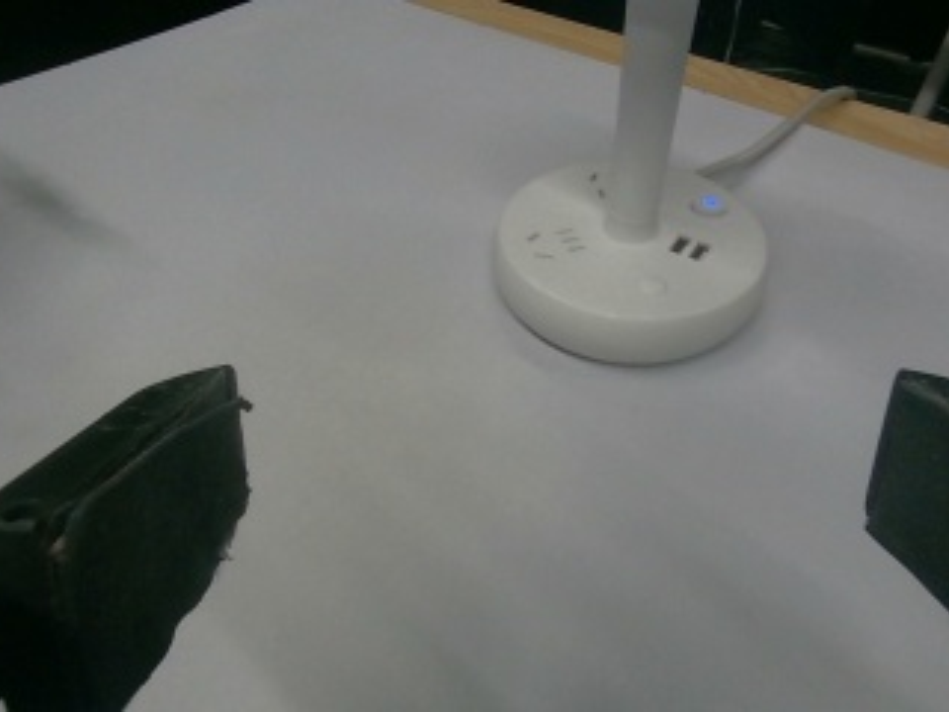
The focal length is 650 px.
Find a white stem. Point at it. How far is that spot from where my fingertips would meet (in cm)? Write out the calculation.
Where the fingertips would meet: at (539, 393), depth: about 11.2 cm
White stem: at (645, 84), depth: about 22.7 cm
Forward = object depth - fingertip depth = 22.7 - 11.2 = 11.5 cm
Right of the fingertips: about 4.6 cm
Down from the fingertips: about -10.2 cm
Straight-line distance = sqrt(forward^2 + right^2 + down^2) = sqrt(11.5^2 + 4.6^2 + (-10.2)^2) = 16.0 cm
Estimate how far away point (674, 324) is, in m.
0.24
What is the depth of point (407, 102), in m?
0.43
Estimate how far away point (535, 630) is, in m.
0.19
